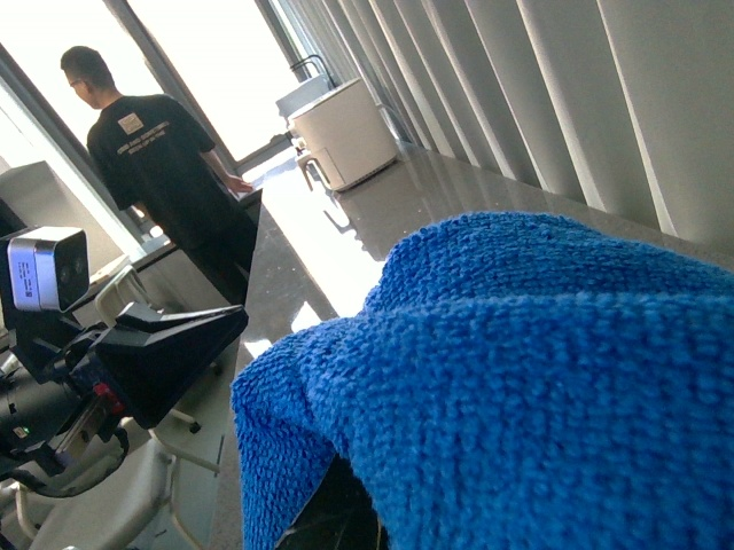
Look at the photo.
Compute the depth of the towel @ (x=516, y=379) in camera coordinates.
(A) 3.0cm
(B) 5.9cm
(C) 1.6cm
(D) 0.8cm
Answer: (B)
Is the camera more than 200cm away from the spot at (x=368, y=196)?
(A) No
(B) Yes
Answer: (A)
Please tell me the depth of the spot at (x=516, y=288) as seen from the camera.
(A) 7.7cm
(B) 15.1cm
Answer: (A)
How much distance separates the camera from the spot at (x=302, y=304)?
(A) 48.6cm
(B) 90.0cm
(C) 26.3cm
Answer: (B)
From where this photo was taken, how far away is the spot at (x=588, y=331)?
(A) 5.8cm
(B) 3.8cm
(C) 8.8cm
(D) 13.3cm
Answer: (A)
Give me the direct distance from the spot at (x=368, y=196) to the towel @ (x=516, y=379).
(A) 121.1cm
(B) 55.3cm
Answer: (A)
